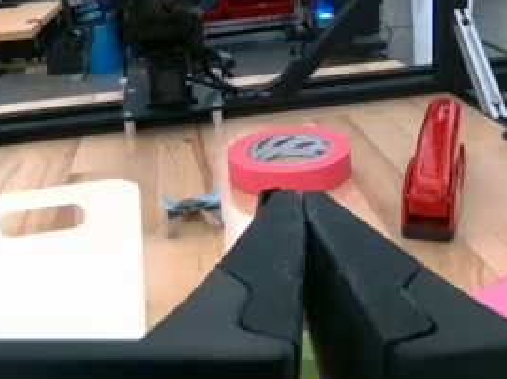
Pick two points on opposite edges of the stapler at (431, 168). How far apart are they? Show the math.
True size ≈ 4.4 cm
Edge pixels: (408, 166), (462, 172)
Apparent size = √((462 - 408)² + (172 - 166)²) = 54 px
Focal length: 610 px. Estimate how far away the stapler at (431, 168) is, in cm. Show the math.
Distance from the camera = focal length · true size / apparent size = 610 · 4.4 / 54 = 49.7 cm
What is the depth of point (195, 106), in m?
0.750
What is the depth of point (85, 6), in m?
0.585
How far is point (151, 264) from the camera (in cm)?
46.2
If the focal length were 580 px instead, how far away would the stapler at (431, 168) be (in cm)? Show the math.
Distance from the camera = focal length · true size / apparent size = 580 · 4.4 / 54 = 47.3 cm
